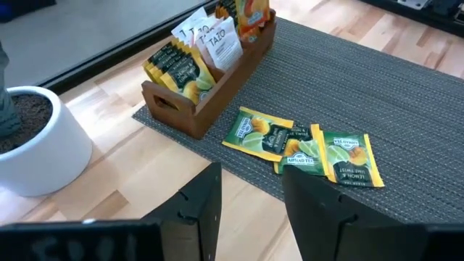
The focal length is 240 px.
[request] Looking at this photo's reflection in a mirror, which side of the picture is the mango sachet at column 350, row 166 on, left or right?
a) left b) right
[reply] a)
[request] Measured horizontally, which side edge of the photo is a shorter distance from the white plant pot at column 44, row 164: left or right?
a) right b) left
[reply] b)
